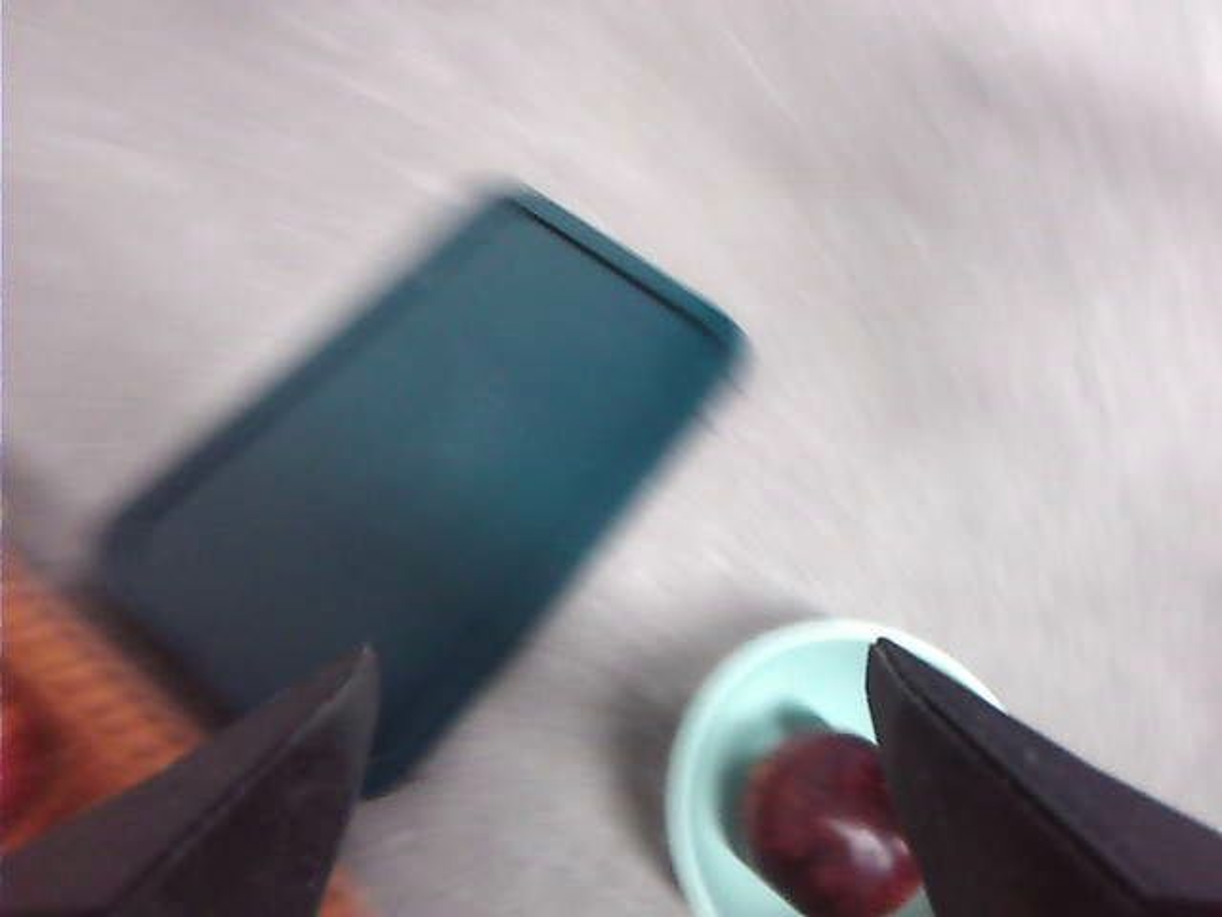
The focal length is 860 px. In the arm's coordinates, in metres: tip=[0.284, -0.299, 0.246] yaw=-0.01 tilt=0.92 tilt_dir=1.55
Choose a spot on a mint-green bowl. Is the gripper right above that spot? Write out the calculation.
Mint-green bowl: at (795, 677)
Spot straight below the gripper: (627, 870)
Gap right in the picture ~ 0.067 m
Gap up in the picture ~ 0.069 m
Picture right, in the arm's axes = (cos(yaw), sin(yaw)) = (cos(-0.01), sin(-0.01)) = (1.000, -0.010)
Picture up, in the arm's axes = (-sin(yaw), cos(yaw)) = (0.010, 1.000)
Move = gap right * picture right + gap up * picture up = 0.067 * (1.000, -0.010) + 0.069 * (0.010, 1.000) = (0.068, 0.068) m
Goal = tip + move = (0.284, -0.299) + (0.068, 0.068) = (0.352, -0.231) m
Length of the move = sqrt(0.068**2 + 0.068**2) = 0.096 m
Lined up (within 0.02 m)? 0.096 >= 0.02, so no
